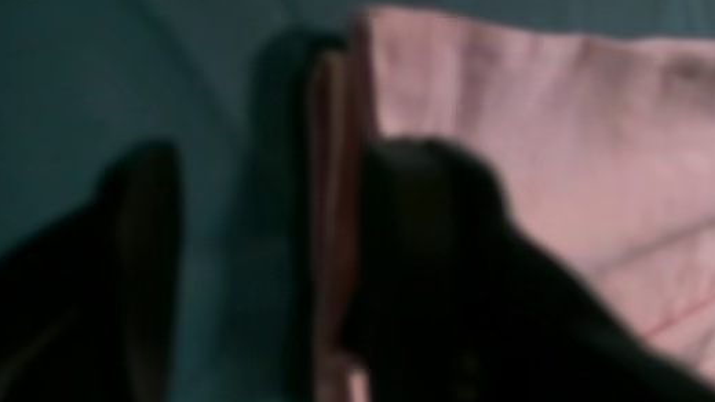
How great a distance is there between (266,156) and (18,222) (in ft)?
0.200

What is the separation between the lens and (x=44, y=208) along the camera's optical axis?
0.470 ft

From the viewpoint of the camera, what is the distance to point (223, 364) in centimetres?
18.1

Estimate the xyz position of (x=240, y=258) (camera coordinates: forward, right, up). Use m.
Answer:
(0.180, -0.029, -0.014)

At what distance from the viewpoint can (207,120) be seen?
167 mm

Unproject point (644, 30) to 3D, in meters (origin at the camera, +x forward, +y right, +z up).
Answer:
(0.295, 0.106, 0.063)

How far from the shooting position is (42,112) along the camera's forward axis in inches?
5.49

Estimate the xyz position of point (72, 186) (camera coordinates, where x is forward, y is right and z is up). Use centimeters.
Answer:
(14.6, -5.7, 0.3)

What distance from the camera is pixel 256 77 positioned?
175 millimetres

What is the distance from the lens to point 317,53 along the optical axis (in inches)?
7.34

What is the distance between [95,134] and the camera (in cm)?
14.8

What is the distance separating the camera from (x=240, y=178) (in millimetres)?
176

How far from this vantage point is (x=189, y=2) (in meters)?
0.159
